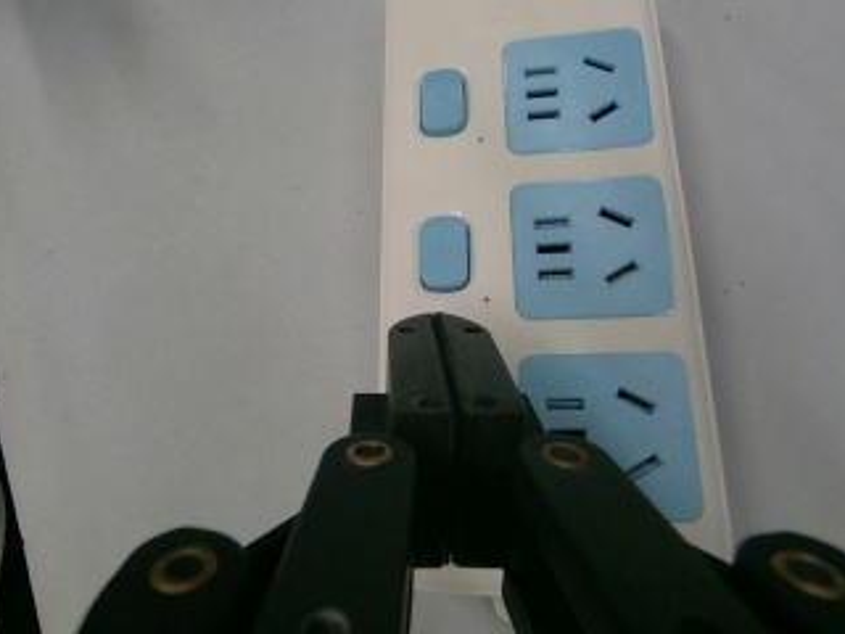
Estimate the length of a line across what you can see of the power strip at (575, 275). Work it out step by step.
Real size ≈ 7.0 cm
Edge pixels: (381, 303), (689, 260)
Apparent size = √((689 - 381)² + (303 - 260)²) = 311 px
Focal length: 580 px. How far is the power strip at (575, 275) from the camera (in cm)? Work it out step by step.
Depth = focal length · real size / apparent size = 580 · 7.0 / 311 = 13.1 cm
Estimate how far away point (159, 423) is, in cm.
17.2
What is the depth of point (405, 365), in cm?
8.4
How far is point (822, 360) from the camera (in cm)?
14.1
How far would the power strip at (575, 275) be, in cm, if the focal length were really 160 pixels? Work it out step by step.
Depth = focal length · real size / apparent size = 160 · 7.0 / 311 = 3.6 cm
